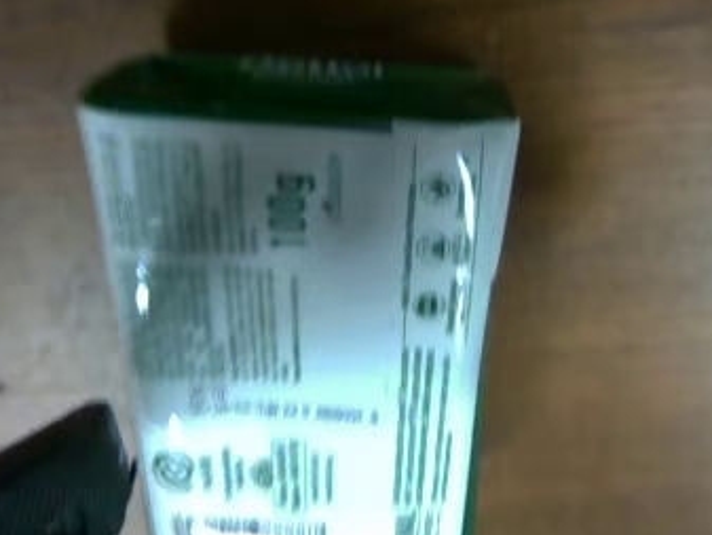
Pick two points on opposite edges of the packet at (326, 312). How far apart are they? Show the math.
Physical size ≈ 5.2 cm
Opposite edges: (117, 312), (489, 312)
Apparent size = 489 − 117 = 372 px
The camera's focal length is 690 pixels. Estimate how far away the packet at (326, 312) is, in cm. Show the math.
Distance = focal length × physical size ÷ apparent size = 690 × 5.2 ÷ 372 = 9.6 cm
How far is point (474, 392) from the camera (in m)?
0.105
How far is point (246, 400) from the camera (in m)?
0.101
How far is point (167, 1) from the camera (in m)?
0.106
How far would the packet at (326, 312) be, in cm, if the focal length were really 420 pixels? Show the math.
Distance = focal length × physical size ÷ apparent size = 420 × 5.2 ÷ 372 = 5.9 cm
